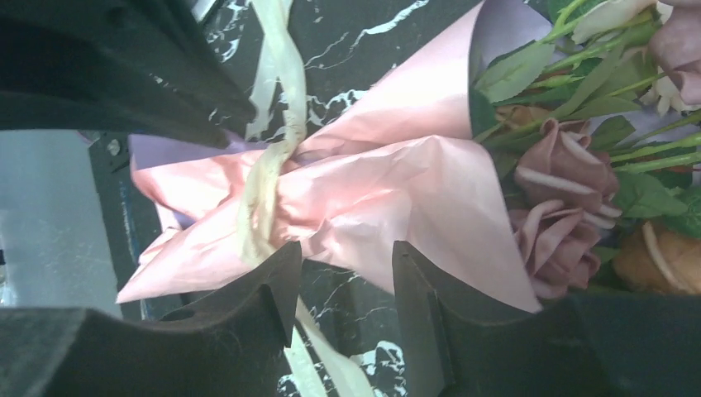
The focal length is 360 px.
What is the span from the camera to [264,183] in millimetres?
211

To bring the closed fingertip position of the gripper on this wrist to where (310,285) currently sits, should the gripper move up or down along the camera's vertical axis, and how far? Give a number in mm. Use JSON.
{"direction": "down", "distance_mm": 49}

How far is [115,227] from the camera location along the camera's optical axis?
448mm

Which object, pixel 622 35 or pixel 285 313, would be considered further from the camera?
pixel 622 35

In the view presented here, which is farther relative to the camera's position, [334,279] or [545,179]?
[334,279]

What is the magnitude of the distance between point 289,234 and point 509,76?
0.484ft

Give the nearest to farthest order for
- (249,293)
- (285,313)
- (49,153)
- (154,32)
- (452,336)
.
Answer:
(452,336) → (249,293) → (285,313) → (154,32) → (49,153)

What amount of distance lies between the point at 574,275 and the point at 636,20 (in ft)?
0.390

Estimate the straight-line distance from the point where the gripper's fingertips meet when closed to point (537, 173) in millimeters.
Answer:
87

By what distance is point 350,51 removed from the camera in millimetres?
269

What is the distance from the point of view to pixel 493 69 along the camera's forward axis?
7.28 inches

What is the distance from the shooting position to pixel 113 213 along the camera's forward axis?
451 mm

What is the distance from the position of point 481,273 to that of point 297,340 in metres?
0.200

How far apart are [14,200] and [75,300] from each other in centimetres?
26.2

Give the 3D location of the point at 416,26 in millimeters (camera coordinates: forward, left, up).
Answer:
(242, -44, 120)

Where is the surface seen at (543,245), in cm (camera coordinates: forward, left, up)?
(14.2, -7.7, -1.7)

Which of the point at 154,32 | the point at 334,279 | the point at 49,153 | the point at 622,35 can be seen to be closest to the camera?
the point at 154,32

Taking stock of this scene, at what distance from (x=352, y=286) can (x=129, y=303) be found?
0.321m

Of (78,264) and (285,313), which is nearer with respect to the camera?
(285,313)

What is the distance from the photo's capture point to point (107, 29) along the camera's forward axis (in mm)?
124

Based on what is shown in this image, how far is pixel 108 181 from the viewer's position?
0.456 m

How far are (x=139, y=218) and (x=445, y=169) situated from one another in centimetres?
39.8

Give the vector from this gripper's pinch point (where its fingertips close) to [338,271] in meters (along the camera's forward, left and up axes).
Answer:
(0.130, 0.008, -0.035)

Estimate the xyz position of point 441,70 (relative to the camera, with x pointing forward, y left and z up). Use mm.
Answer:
(172, -43, 63)

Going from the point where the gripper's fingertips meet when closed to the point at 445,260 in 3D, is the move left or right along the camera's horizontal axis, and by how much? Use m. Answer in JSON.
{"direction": "right", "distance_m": 0.046}

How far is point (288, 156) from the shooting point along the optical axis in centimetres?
21.7

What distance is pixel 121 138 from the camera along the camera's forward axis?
43.6 centimetres
